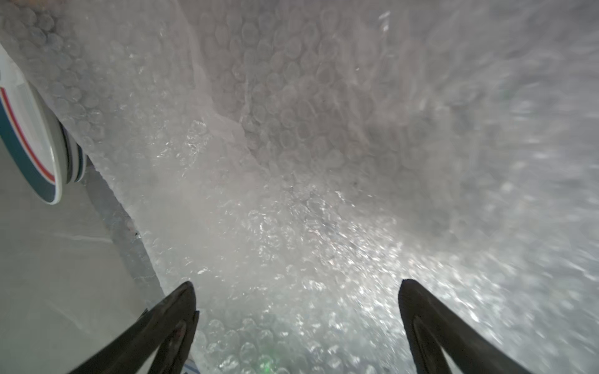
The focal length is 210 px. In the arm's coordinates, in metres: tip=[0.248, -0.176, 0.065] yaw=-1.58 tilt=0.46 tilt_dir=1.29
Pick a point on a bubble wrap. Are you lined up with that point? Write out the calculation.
Bubble wrap: pixel (325, 150)
Where the gripper would land: (332, 236)
Error right in the image: about -0.006 m
Error up in the image: about 0.055 m
Image right, in the arm's axes = (cos(yaw), sin(yaw)) = (cos(-1.58), sin(-1.58)) = (-0.009, -1.000)
Image up, in the arm's axes = (-sin(yaw), cos(yaw)) = (1.000, -0.009)
Move = error right * image right + error up * image up = -0.006 * (-0.009, -1.000) + 0.055 * (1.000, -0.009) = (0.055, 0.006) m
New position = tip + move = (0.248, -0.176) + (0.055, 0.006) = (0.303, -0.170) m
Length of the move = sqrt(0.055^2 + 0.006^2) = 0.055 m
Lined up (within 0.02 m)? 0.055 >= 0.02, so no
